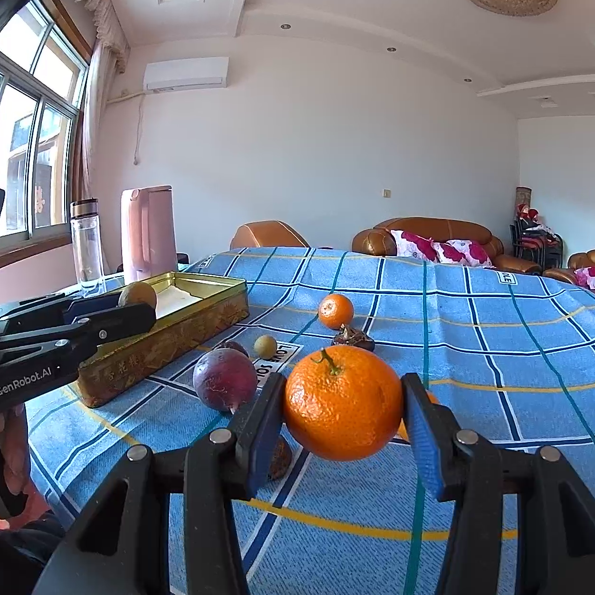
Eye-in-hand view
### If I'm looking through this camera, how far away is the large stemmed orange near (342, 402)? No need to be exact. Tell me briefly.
4 inches, roughly.

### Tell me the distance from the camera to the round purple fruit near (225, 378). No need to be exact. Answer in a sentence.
It's about 8 inches away.

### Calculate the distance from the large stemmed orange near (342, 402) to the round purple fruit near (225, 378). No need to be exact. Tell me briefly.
5 inches or so.

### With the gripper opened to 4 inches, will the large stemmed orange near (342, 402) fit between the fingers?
yes

